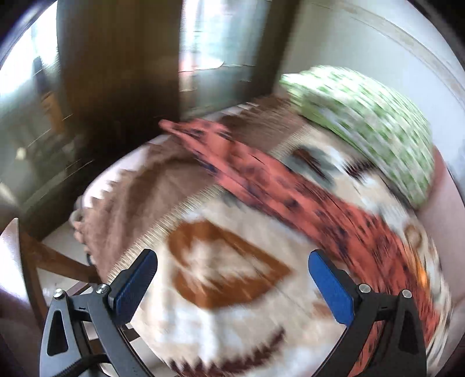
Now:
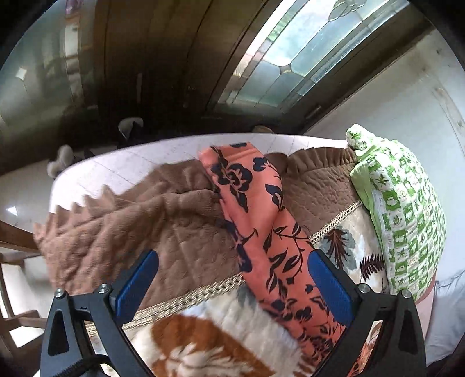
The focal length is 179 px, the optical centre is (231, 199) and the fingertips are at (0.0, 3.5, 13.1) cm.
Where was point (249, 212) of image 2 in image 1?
[207, 146]
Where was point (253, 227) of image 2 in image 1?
[212, 152]
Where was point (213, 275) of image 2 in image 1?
[197, 188]
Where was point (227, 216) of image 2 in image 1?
[193, 151]
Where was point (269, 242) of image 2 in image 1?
[229, 160]
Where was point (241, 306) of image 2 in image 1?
[228, 206]
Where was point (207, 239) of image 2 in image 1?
[187, 170]
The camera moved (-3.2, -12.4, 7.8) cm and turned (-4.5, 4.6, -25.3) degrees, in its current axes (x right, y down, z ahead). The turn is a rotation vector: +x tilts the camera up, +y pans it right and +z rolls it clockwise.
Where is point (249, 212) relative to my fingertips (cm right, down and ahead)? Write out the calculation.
Match in image 1: (207, 146)
Lens distortion: small
Corrected for the turn = (207, 146) rotated by (4.5, -4.6, 25.3) degrees = (221, 122)
Parallax in y = 122 - 212 = -90 px
Pixels from centre = 122 - 199 = -77 px
Depth = (focal length * move down - pixels from centre * move ahead) / parallax = (179 * (-12.4) - (-77) * 7.8) / (-90) = (-2219.6 - (-600.6)) / (-90) = -1619 / (-90) = 18.0 cm
Right of the camera = (x - centre x) * depth / focal length = (249 - 231) * 18.0 / 179 = 1.8 cm
Down from the camera = (y - centre y) * depth / focal length = (212 - 199) * 18.0 / 179 = 1.3 cm
Offset = (right, down, depth) - fingertips = (1.8, 1.3, 18.0) - (0.0, 3.5, 13.1) = (1.8, -2.2, 4.9) cm
If I closed now, would that point be between the fingertips? no
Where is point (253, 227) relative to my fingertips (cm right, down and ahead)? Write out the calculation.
Match in image 1: (212, 152)
Lens distortion: small
Corrected for the turn = (212, 152) rotated by (4.5, -4.6, 25.3) degrees = (223, 130)
Parallax in y = 130 - 227 = -97 px
Pixels from centre = 130 - 199 = -69 px
Depth = (focal length * move down - pixels from centre * move ahead) / parallax = (179 * (-12.4) - (-69) * 7.8) / (-97) = (-2219.6 - (-538.2)) / (-97) = -1681.4 / (-97) = 17.3 cm
Right of the camera = (x - centre x) * depth / focal length = (253 - 231) * 17.3 / 179 = 2.1 cm
Down from the camera = (y - centre y) * depth / focal length = (227 - 199) * 17.3 / 179 = 2.7 cm
Offset = (right, down, depth) - fingertips = (2.1, 2.7, 17.3) - (0.0, 3.5, 13.1) = (2.1, -0.8, 4.2) cm
If I closed now, would that point be between the fingertips? no
